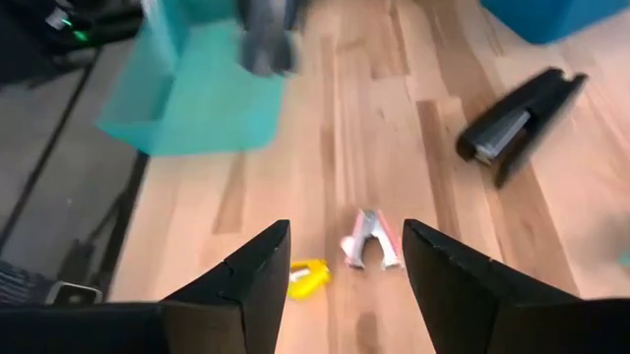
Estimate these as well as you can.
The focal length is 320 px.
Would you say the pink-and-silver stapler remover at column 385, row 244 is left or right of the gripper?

right

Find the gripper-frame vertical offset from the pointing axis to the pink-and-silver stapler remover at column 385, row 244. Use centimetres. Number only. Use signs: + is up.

-8.5

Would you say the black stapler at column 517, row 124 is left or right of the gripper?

right

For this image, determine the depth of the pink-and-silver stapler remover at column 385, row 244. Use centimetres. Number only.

25.8

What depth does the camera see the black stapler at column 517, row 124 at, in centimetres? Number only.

27.3

